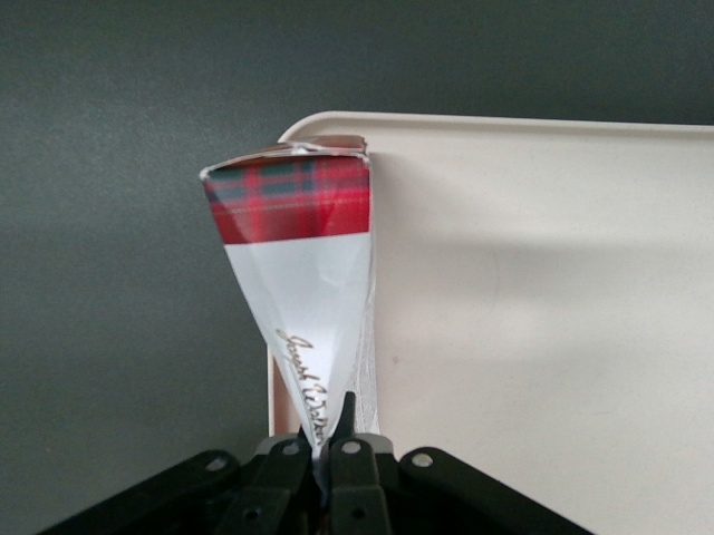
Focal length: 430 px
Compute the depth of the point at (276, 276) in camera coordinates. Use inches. 4.9 in.
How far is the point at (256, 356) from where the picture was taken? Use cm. 23.7 cm.
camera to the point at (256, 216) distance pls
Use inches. 4.8 in.
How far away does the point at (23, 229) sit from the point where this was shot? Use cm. 21.9 cm.
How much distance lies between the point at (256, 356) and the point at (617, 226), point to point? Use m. 0.209 m.
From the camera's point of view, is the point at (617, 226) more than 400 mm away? No.
